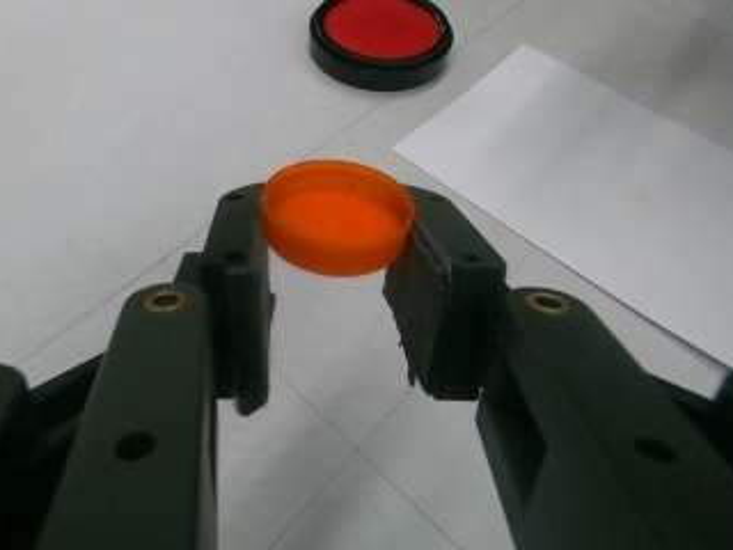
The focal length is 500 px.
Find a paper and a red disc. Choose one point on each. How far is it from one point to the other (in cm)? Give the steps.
Paper: at (640, 202), depth: about 19.8 cm
Red disc: at (385, 28), depth: about 23.8 cm
Offset across the image: about 13.0 cm
Depth offset = 23.8 - 19.8 = 4.0 cm
Total distance = sqrt(offset across the image^2 + depth offset^2) = sqrt(13.0^2 + 4.0^2) = 13.6 cm
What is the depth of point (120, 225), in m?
0.185
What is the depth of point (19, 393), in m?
0.058
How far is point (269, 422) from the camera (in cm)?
14.7
